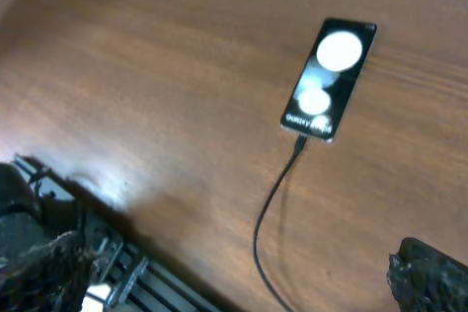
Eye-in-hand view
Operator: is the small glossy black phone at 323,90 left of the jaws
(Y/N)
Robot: N.
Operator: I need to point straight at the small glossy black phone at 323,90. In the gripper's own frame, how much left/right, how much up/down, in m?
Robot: 0.097 m to the right and 0.048 m down.
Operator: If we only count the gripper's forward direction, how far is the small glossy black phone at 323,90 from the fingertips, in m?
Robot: 0.321 m.
